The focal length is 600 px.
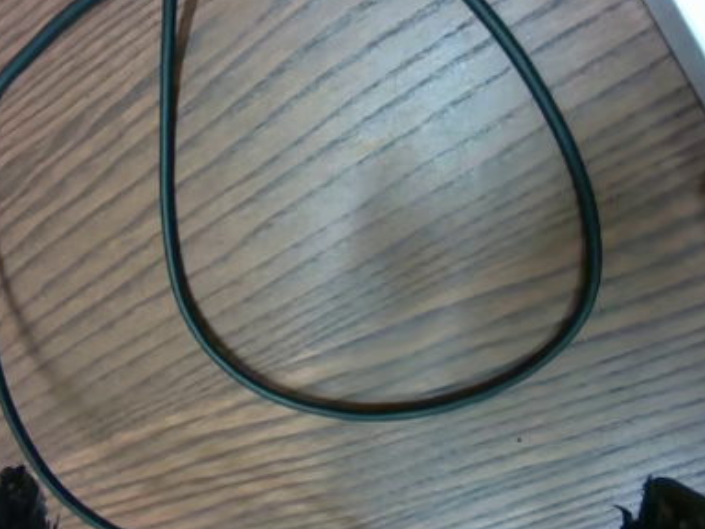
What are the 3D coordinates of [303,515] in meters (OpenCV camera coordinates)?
(-0.020, 0.103, 0.240)

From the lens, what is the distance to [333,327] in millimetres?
219

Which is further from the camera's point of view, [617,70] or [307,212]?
[307,212]

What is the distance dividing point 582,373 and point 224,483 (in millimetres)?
150

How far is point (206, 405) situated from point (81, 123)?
4.68 inches

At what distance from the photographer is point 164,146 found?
0.711 ft

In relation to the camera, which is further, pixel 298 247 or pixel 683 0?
pixel 298 247

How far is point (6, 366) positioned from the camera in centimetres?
26.1

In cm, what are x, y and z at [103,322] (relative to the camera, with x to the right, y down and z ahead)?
(-10.2, 2.4, 24.3)

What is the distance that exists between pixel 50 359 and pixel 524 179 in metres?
0.207

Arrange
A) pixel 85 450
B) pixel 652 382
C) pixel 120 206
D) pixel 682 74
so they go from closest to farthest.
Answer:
pixel 682 74 < pixel 652 382 < pixel 120 206 < pixel 85 450

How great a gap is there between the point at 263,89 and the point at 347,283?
7.3 centimetres

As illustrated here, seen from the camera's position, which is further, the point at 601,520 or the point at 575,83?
the point at 601,520

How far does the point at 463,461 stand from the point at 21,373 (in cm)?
19.4

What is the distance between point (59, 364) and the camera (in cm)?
25.3

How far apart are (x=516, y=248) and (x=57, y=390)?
0.202 m

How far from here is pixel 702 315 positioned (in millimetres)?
187

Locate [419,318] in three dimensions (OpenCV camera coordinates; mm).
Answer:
(23, 19, 210)

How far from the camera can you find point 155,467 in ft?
0.830

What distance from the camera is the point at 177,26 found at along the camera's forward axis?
0.684ft

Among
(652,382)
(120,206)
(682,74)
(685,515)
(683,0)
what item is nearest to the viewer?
(685,515)

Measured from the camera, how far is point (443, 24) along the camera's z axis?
7.40 inches

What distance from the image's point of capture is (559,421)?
0.206 m
